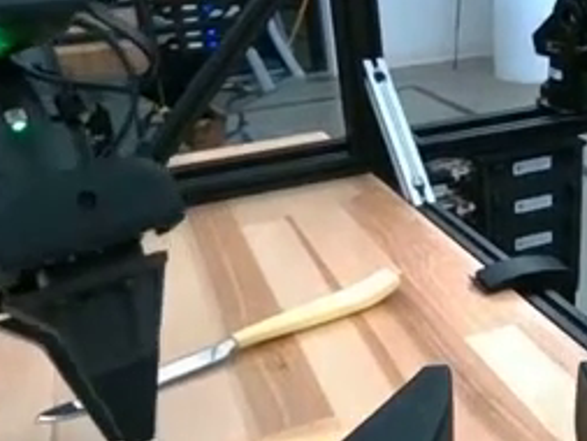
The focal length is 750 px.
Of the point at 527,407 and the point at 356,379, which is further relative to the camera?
the point at 356,379

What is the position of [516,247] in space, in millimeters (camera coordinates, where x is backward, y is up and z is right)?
(-788, -28, 241)

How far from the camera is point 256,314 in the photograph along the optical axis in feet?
1.635

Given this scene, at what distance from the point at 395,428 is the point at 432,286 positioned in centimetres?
42.3

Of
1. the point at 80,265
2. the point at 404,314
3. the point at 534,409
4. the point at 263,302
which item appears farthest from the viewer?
the point at 263,302

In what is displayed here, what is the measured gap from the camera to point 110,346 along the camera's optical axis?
0.315 meters

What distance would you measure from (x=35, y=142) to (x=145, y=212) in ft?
0.231

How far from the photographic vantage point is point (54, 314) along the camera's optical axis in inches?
12.10

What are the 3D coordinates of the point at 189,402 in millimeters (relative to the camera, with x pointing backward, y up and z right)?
(-413, -97, -53)

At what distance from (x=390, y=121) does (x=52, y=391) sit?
1.210 ft

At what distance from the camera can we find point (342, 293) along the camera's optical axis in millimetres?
479

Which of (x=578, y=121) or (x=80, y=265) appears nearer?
(x=80, y=265)

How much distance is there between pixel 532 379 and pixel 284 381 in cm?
13.5

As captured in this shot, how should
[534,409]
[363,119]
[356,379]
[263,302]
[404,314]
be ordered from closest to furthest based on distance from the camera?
[534,409], [356,379], [404,314], [263,302], [363,119]

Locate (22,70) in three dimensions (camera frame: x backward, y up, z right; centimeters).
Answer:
(-32.7, 5.8, -10.3)

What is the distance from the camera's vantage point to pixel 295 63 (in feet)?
12.756

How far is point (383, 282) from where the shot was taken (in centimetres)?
48.4

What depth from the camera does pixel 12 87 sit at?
1.074 feet

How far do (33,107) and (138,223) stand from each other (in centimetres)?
8.2

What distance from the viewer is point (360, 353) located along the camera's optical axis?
1.411ft

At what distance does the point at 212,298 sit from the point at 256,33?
0.860 ft

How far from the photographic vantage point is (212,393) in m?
0.419

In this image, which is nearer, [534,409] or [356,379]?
[534,409]
